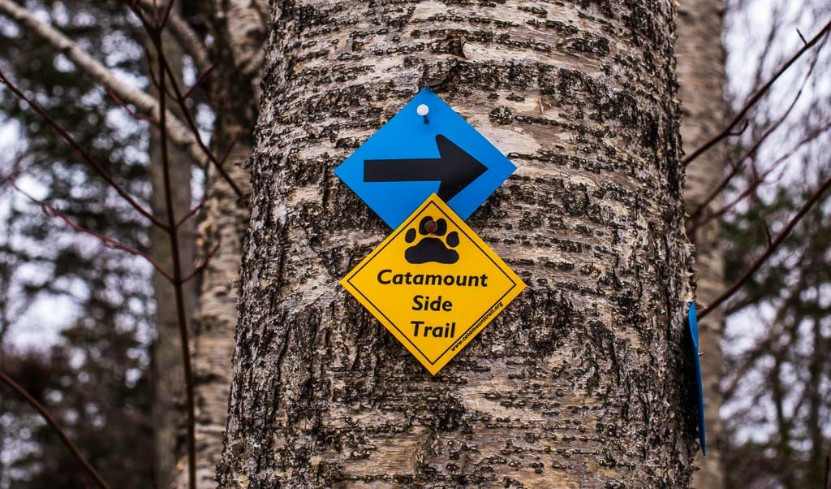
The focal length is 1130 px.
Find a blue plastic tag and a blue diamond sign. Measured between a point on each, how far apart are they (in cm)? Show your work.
Blue plastic tag: at (697, 374), depth ≈ 94.0 cm
Blue diamond sign: at (424, 163), depth ≈ 87.9 cm
Gap across the image ≈ 28.6 cm
Depth gap = 94.0 − 87.9 = 6.1 cm
Straight-line distance = √(gap across the image² + depth gap²) = √(28.6² + 6.1²) = 29.2 cm
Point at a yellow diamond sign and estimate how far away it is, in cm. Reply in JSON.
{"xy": [434, 283], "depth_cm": 85.8}
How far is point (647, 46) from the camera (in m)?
0.964
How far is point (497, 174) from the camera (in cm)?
86.4
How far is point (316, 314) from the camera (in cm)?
87.0
